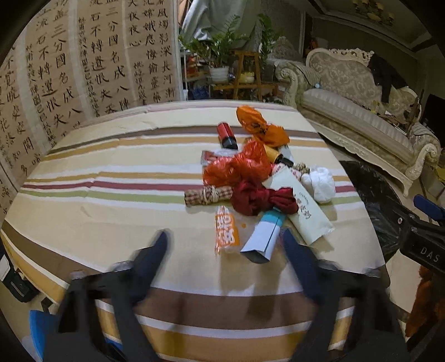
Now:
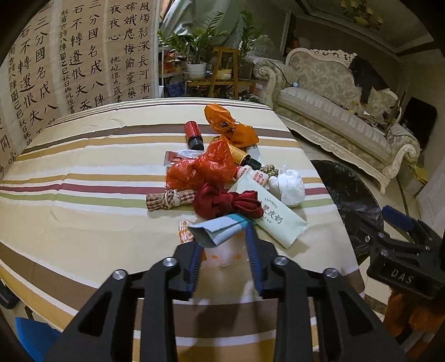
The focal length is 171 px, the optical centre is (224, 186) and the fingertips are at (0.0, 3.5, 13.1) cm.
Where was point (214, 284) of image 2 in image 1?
[247, 277]
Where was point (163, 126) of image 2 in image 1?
[196, 128]
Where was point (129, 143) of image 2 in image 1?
[162, 143]
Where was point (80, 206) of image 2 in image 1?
[115, 202]
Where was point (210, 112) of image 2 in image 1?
[242, 113]
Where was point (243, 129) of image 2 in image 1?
[274, 129]
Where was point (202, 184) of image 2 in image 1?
[240, 181]
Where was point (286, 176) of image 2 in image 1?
[318, 174]
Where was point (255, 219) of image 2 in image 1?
[290, 214]
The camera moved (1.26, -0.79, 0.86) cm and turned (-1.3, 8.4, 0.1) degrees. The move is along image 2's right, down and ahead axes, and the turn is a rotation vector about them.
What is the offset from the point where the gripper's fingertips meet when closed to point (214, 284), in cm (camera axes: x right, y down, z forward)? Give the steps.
In image 1: (247, 277)
Lens distortion: too large to triangulate
Estimated depth ≈ 12.7 cm
Right of the camera ≈ -0.9 cm
Down from the camera ≈ 8.2 cm
From the fingertips = (right, down, depth) − fingertips = (-0.9, 8.2, 12.7) − (0.0, 3.5, 13.1) = (-0.9, 4.7, -0.4) cm
Would closing now pinch that exact spot? no
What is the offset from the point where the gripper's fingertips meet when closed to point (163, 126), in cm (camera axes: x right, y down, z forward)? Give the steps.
In image 1: (196, 128)
Lens distortion: small
With the camera's turn undone = (196, 128) rotated by (1.3, -8.4, -0.1) degrees = (169, 122)
Parallax in x = 169 − 163 = 6 px, too small to triangulate
Estimated depth ≈ 29.4 cm
Right of the camera ≈ -11.5 cm
Down from the camera ≈ -11.4 cm
From the fingertips = (right, down, depth) − fingertips = (-11.5, -11.4, 29.4) − (0.0, 3.5, 13.1) = (-11.5, -14.9, 16.3) cm
Would closing now pinch that exact spot? no
